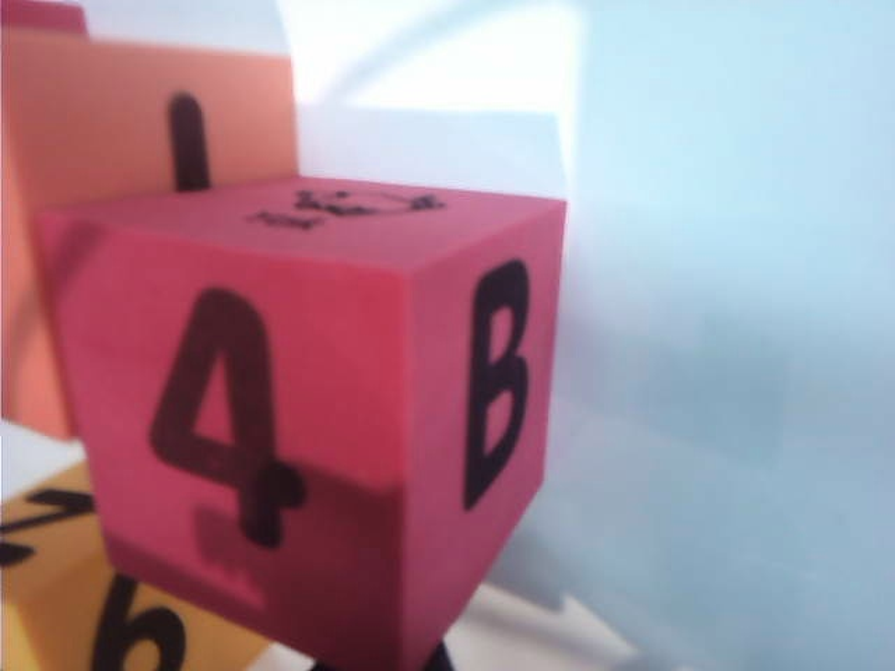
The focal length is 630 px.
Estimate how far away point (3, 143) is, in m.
0.071
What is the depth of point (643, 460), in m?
0.105
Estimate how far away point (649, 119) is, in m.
0.089
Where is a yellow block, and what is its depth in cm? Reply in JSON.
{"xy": [76, 615], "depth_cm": 11.9}
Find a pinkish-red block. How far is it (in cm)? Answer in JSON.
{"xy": [309, 362], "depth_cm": 6.3}
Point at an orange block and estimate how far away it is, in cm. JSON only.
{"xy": [106, 119], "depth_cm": 8.0}
